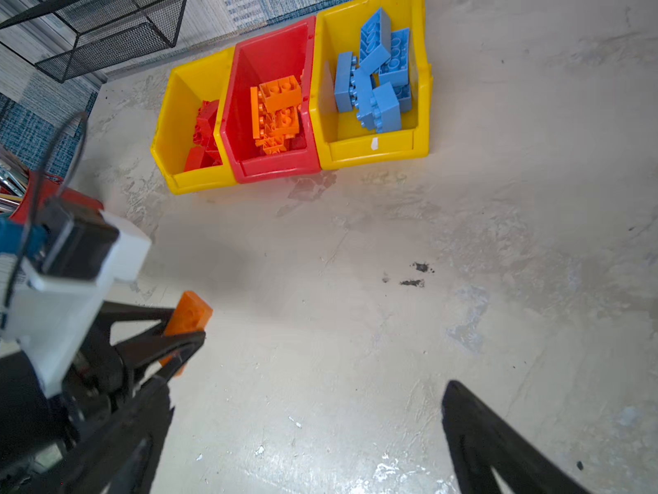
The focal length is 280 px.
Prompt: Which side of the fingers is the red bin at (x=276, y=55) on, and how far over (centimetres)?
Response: 4.6 centimetres left

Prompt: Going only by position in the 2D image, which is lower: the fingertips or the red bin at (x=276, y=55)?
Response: the fingertips

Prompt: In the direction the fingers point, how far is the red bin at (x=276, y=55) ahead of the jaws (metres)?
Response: approx. 0.404 metres

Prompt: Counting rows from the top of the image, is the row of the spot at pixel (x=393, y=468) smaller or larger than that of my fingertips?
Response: larger

